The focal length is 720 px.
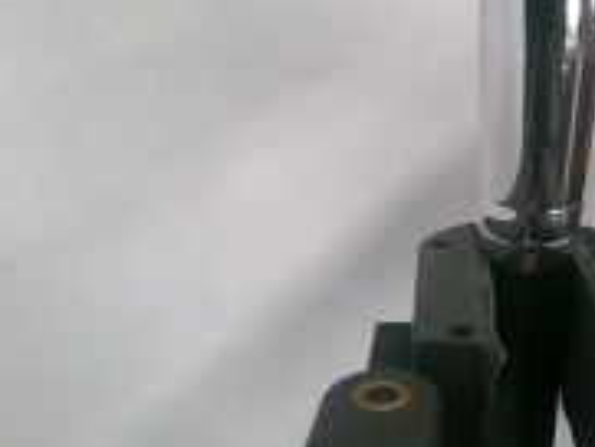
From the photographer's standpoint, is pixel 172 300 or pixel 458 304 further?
pixel 172 300

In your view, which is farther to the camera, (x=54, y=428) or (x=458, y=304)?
(x=54, y=428)

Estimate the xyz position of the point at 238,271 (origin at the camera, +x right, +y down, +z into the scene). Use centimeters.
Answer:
(-1.3, 1.1, 17.3)

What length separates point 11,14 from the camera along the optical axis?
0.595 feet

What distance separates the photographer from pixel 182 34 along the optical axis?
203 mm

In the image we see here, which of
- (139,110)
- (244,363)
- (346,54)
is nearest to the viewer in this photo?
(244,363)

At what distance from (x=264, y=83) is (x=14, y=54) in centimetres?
6.1

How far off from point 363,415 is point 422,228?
5.63 inches

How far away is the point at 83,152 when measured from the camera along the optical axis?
0.171 meters

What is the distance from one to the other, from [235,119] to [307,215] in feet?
0.102

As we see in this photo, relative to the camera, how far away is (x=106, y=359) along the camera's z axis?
14.8cm

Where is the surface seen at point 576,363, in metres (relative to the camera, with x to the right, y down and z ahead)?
(0.035, 0.017, 0.083)

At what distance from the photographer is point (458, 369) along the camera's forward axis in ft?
0.243

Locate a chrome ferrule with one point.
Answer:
(544, 50)

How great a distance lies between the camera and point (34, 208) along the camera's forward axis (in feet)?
0.521

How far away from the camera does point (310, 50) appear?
22.3cm

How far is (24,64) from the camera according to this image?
17.6cm

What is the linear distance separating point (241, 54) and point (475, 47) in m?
0.102
